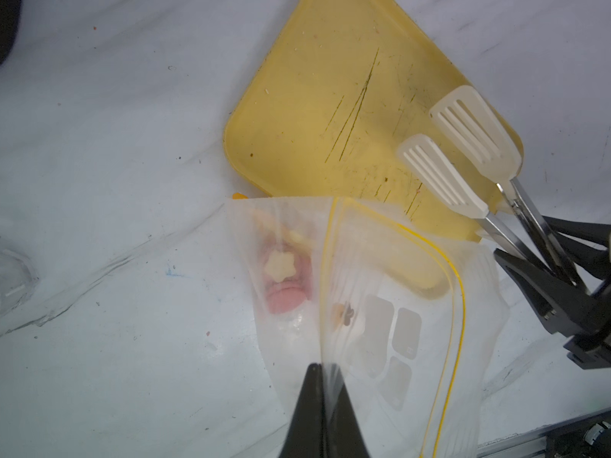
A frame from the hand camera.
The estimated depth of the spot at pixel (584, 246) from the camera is 0.203 m.
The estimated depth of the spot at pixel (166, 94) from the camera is 0.235 m.
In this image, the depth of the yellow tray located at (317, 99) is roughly 0.258 m.
